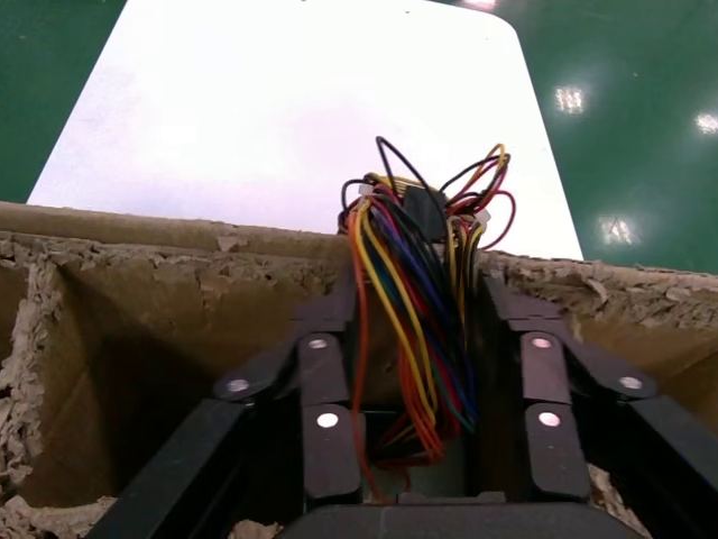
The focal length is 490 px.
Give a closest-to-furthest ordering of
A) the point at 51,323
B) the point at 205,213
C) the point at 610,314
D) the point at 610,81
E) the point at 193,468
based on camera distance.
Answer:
the point at 193,468
the point at 51,323
the point at 610,314
the point at 205,213
the point at 610,81

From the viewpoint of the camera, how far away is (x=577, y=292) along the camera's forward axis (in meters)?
0.184

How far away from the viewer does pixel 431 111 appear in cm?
61.5

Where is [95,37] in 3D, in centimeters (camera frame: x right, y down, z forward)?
(-31.4, -27.8, 60.3)

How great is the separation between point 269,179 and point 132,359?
331mm

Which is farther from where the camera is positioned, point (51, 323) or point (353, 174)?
point (353, 174)

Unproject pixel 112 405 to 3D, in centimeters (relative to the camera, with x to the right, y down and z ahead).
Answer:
(-10.1, 5.6, 20.5)

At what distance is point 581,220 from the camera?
557 millimetres

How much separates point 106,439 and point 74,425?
3.3 centimetres

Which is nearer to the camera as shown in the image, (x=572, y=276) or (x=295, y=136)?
(x=572, y=276)

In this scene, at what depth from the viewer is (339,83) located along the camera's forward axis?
61.7 centimetres

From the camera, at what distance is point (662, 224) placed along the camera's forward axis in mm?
577

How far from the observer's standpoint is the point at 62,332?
16.2 cm

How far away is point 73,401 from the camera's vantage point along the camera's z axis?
0.168 meters

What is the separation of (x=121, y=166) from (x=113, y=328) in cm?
35.9

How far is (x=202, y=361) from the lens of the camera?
8.91 inches

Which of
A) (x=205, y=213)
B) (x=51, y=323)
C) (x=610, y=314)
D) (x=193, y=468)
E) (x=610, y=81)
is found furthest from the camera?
(x=610, y=81)

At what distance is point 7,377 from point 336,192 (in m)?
0.401

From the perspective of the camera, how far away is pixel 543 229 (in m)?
0.535

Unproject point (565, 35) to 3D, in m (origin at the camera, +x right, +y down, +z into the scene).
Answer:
(0.338, -0.382, 0.780)

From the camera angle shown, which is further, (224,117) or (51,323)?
(224,117)

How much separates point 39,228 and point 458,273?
13.4 centimetres

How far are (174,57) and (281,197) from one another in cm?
24.2
